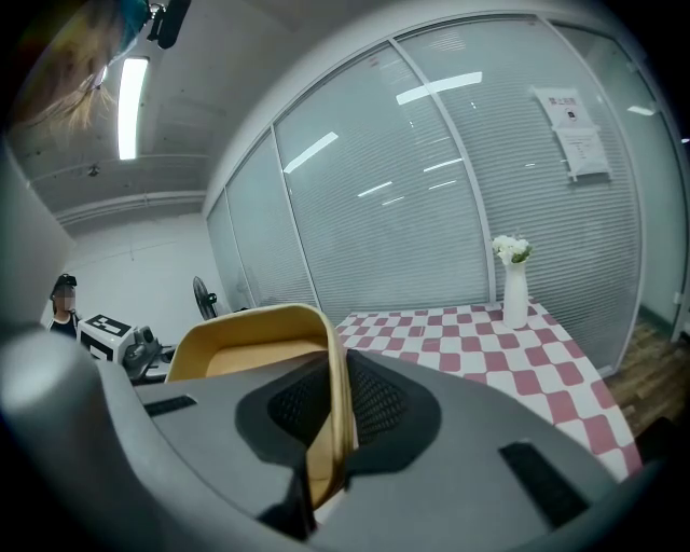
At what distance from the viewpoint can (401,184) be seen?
28.76 inches

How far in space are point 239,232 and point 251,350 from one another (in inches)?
75.55

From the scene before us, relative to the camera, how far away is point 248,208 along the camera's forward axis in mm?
1428

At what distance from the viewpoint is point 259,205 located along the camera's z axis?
132.5cm

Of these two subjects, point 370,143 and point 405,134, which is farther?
point 370,143

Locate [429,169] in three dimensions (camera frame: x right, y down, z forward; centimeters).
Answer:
(38.9, -47.9, 64.5)

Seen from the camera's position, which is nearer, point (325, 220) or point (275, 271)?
point (325, 220)

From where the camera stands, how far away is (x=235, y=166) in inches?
54.31

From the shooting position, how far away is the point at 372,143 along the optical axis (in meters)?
0.737

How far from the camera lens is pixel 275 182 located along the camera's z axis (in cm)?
115.8

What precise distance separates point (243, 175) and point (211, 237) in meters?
1.464

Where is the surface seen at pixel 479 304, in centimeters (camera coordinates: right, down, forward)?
(62.7, 15.8, 63.8)

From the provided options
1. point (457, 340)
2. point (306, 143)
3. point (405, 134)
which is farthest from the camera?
point (306, 143)

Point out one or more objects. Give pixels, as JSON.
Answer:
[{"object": "white notice", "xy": [571, 135]}, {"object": "vase", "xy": [516, 284]}]

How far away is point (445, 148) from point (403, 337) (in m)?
0.873

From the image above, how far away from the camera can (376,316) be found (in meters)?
0.885

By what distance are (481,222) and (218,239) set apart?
2917 mm

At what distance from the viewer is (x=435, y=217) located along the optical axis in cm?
69.4
